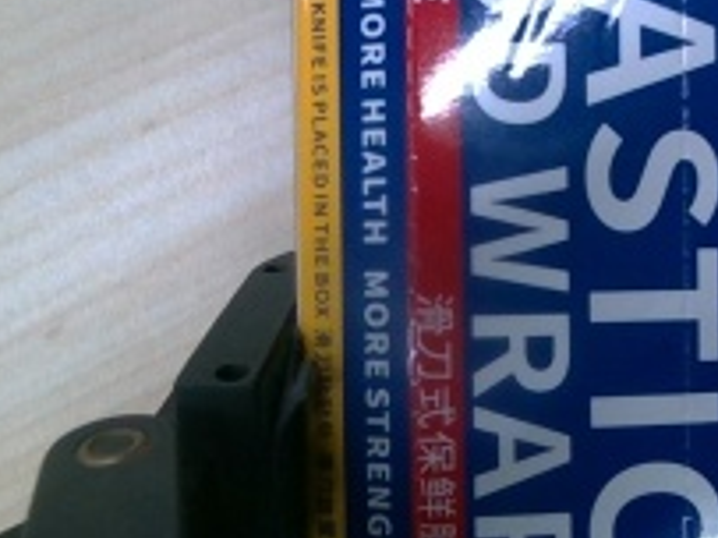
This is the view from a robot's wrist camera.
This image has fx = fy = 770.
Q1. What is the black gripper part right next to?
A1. It is right next to the yellow edge of the food-wrap box.

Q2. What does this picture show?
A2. A close-up of a blue, red and yellow box of plastic food wrap with white lettering, beside a black gripper part, with a pale wood-grain surface behind them.

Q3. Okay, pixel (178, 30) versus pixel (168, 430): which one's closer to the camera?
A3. Pixel (168, 430).

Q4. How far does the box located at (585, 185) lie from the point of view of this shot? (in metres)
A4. Approximately 0.076 m.

